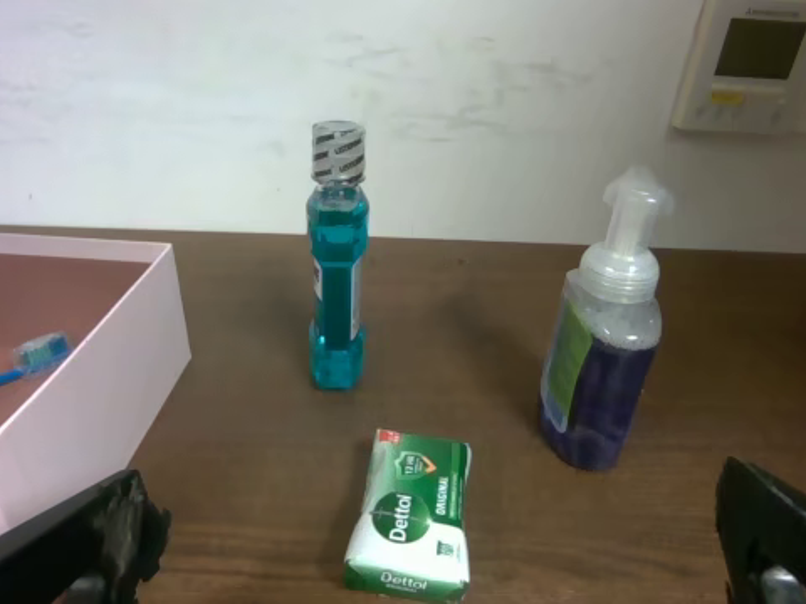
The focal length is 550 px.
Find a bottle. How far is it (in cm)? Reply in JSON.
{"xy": [608, 333], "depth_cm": 29.4}
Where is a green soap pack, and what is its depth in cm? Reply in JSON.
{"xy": [407, 554], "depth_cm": 24.2}
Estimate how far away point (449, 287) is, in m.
0.535
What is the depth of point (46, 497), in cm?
23.5
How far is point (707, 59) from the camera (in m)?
0.539
